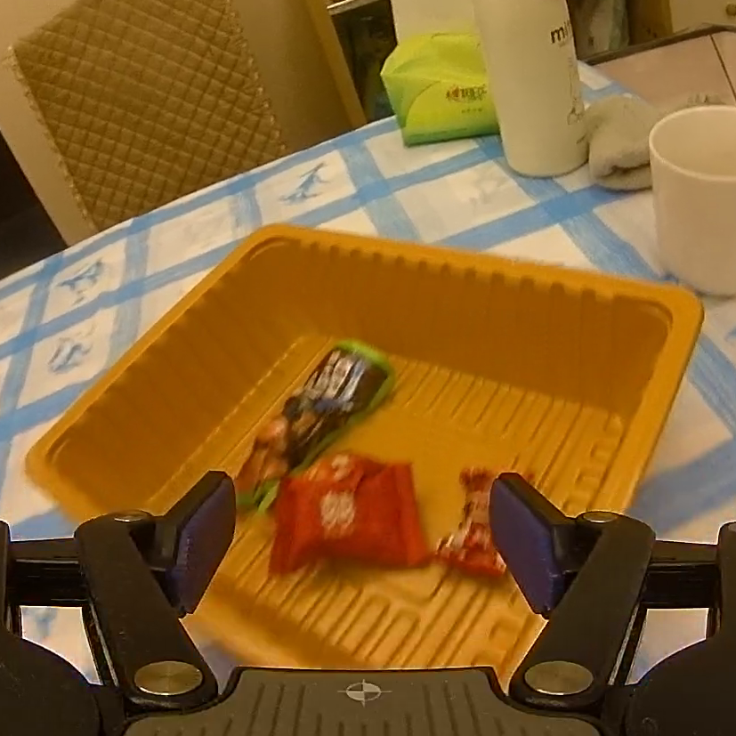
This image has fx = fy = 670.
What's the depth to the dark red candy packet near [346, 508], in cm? About 28.3 cm
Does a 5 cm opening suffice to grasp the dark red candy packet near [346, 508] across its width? No
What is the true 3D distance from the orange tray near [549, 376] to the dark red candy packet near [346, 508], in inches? About 4.7 in
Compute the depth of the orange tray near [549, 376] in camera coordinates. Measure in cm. About 32.1 cm
